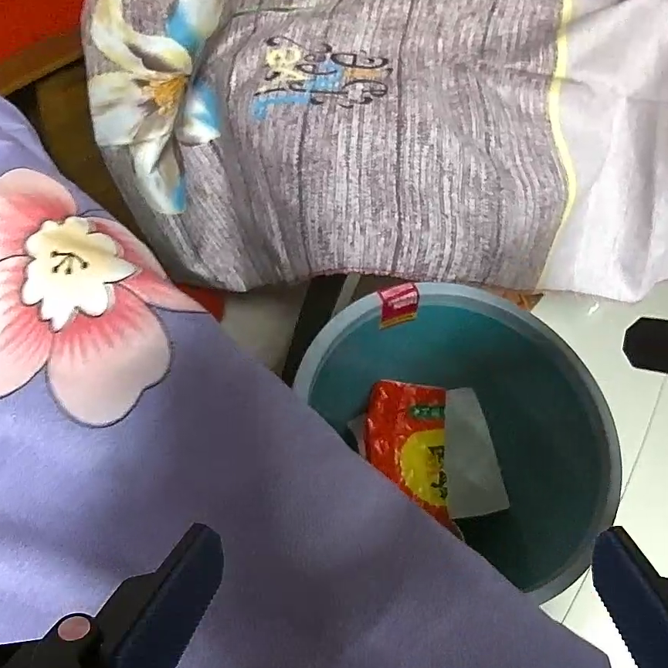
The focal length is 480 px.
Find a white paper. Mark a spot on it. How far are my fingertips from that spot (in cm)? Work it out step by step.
Where the fingertips would meet: pixel (402, 526), depth ≈ 13.1 cm
White paper: pixel (476, 453), depth ≈ 44.1 cm
Ahead = object depth - fingertip depth = 44.1 - 13.1 = 31.0 cm
Right of the fingertips ≈ 6.9 cm
Down from the fingertips ≈ 1.3 cm
Total distance = sqrt(ahead^2 + right^2 + down^2) = sqrt(31.0^2 + 6.9^2 + 1.3^2) = 31.8 cm
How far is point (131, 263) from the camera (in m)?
0.189
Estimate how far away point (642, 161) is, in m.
0.414
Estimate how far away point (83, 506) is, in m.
0.151
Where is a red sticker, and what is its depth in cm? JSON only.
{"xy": [399, 305], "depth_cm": 33.0}
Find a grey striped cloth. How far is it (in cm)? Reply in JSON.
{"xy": [418, 95], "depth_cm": 33.6}
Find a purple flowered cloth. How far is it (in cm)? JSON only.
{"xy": [54, 395], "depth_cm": 16.2}
